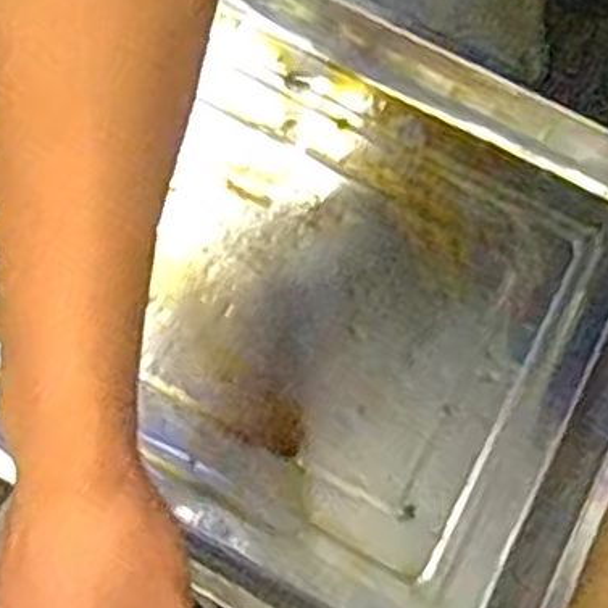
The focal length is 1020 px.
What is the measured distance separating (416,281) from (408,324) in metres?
0.03

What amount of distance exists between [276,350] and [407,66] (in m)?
0.20

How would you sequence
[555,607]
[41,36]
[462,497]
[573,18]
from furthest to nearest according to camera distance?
1. [573,18]
2. [462,497]
3. [555,607]
4. [41,36]

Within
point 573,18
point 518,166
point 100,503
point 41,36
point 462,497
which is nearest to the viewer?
point 41,36

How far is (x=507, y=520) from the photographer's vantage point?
1.846 ft

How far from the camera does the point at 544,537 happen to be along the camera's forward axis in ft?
1.76

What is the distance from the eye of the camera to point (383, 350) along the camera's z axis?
23.56 inches

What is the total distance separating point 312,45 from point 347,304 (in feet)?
0.54

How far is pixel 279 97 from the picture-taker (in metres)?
0.63

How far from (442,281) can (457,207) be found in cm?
4.8

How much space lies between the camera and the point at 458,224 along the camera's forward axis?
621mm

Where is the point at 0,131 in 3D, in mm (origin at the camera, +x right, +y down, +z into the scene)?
(-100, -57, 327)

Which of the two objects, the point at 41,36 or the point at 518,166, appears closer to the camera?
the point at 41,36

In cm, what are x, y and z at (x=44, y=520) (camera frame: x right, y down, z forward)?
(-9.6, 8.0, 37.4)

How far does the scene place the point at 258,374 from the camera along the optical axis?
0.59m

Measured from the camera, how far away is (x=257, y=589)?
21.22 inches

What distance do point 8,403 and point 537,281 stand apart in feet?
1.13

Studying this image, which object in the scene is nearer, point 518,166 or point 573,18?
point 518,166

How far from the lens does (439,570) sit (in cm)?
55.0

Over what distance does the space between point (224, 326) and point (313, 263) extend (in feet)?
0.22

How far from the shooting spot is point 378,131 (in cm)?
63.5

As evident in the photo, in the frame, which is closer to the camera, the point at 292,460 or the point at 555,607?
the point at 555,607

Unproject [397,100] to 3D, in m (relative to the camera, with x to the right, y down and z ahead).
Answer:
(0.058, -0.127, 0.640)
